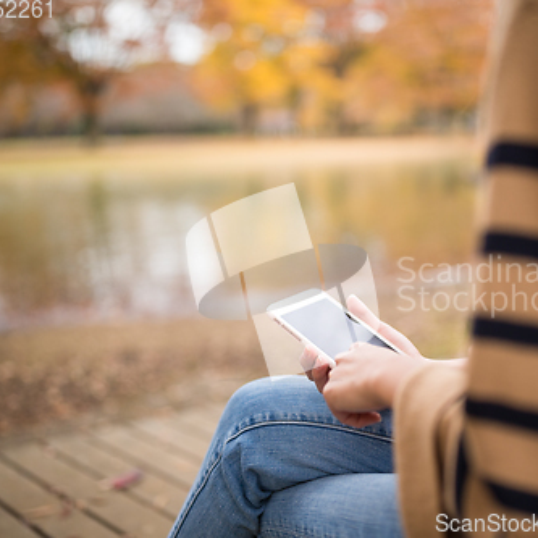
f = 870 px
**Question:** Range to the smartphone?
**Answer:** 30 inches

